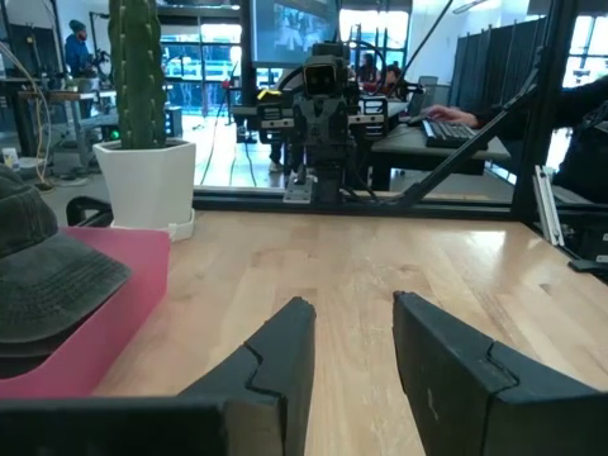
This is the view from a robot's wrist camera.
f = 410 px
How much lateral travel brings the tool tip in line with the dark grey cap (millimeters)?

235 left

Forward gap along the gripper's axis between gripper tips and the dark grey cap (millimeters)? Leave out the unit.

170

